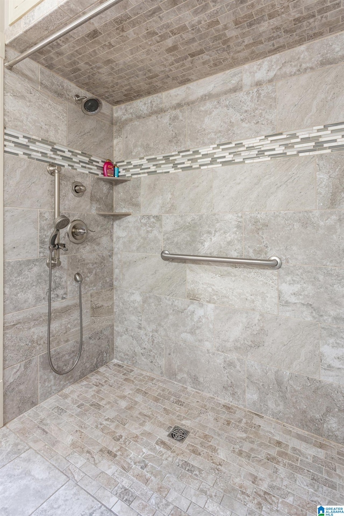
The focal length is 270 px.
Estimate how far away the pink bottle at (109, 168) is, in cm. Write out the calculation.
Endpoints: (108, 159), (108, 177)
Actual size ≈ 13.5 cm
Size in the image = 177 - 159 = 18 px
Depth = focal length · actual size / size in the image = 270 · 13.5 / 18 = 202.5 cm
